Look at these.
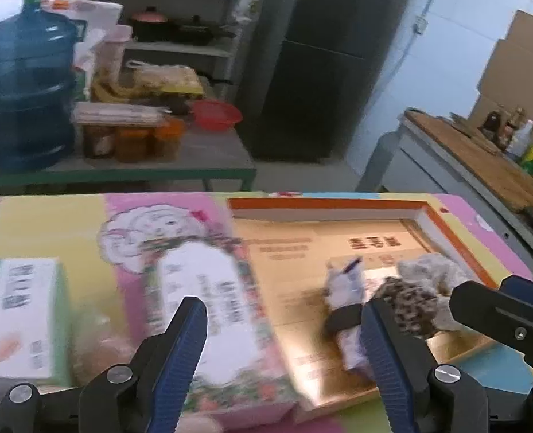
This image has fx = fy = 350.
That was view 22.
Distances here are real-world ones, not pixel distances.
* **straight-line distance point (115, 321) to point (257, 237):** 6.8 in.
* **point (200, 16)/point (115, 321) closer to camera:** Point (115, 321).
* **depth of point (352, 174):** 93.0 in.
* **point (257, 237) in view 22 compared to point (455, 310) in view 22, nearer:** Point (455, 310) in view 22.
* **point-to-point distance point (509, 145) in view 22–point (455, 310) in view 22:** 59.6 in.
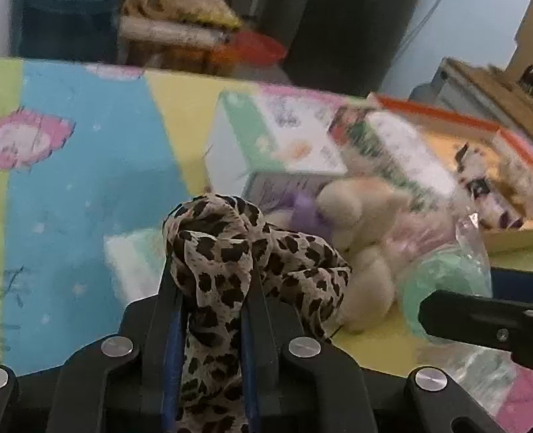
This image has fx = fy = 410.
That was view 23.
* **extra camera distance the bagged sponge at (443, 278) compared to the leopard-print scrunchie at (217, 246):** 2.8 in.
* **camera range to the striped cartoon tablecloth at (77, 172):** 10.6 in.
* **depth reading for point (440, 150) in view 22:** 42.5 in.
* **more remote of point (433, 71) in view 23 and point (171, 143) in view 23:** Point (433, 71) in view 23.
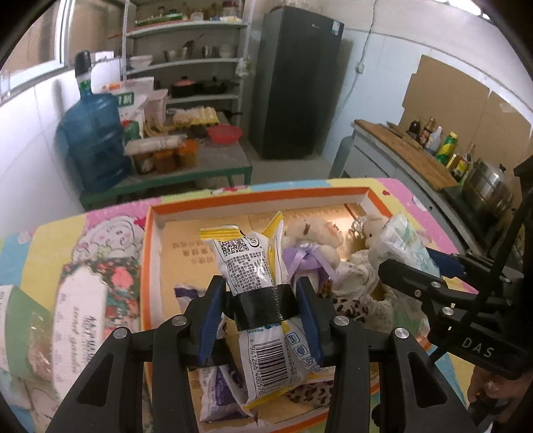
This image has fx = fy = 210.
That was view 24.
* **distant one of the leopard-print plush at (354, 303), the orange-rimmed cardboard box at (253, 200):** The orange-rimmed cardboard box.
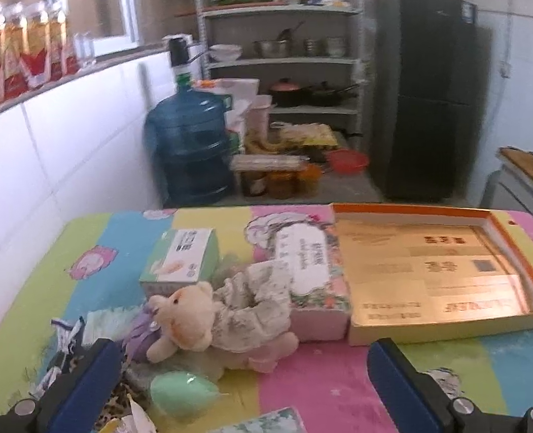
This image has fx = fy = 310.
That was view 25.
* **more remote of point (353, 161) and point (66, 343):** Point (353, 161).
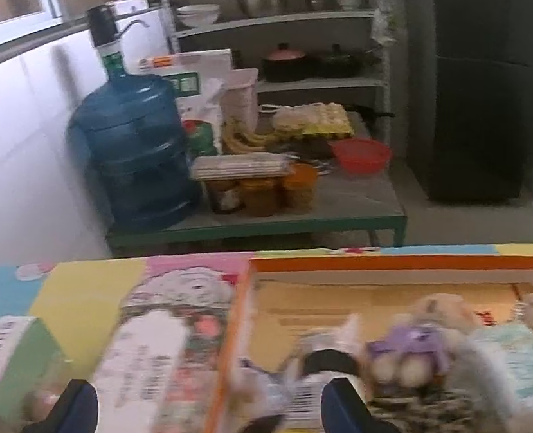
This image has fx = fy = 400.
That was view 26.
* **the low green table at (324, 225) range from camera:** 38.5 in.
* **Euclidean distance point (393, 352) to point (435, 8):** 66.2 in.
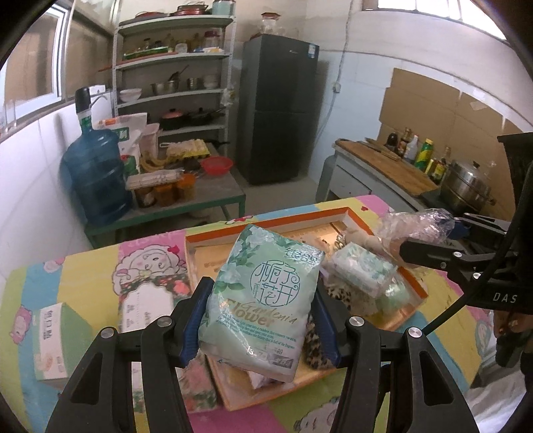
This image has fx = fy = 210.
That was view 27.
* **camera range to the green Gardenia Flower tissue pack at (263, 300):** 3.6 in.
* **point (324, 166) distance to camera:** 61.6 in.
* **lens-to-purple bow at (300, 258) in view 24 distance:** 6.5 in.
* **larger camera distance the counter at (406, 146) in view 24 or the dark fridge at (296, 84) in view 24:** The dark fridge.
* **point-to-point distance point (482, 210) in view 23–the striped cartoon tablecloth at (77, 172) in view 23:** 14.9 in.
